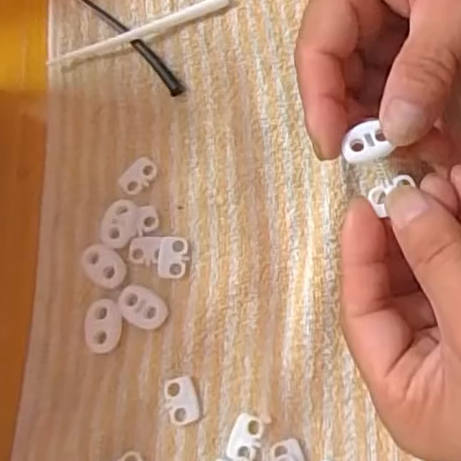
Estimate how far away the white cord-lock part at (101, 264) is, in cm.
29.1
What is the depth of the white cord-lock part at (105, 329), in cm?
28.1
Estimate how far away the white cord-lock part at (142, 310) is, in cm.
28.3
